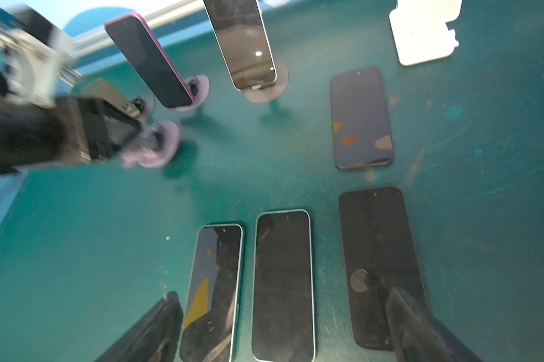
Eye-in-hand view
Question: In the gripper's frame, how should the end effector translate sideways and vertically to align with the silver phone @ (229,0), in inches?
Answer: Move 2.5 inches to the left and 5.5 inches up.

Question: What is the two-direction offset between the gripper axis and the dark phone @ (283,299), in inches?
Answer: The in-plane displacement from the gripper axis to the dark phone @ (283,299) amounts to 0.2 inches to the right and 5.7 inches down.

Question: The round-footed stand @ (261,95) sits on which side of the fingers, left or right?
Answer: left

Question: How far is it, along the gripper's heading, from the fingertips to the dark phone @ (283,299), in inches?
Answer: Around 4.1 inches to go.

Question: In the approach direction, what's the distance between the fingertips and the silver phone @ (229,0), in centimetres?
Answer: The silver phone @ (229,0) is 29.8 centimetres ahead.

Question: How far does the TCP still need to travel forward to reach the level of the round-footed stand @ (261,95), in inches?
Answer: About 13.8 inches, forward only.

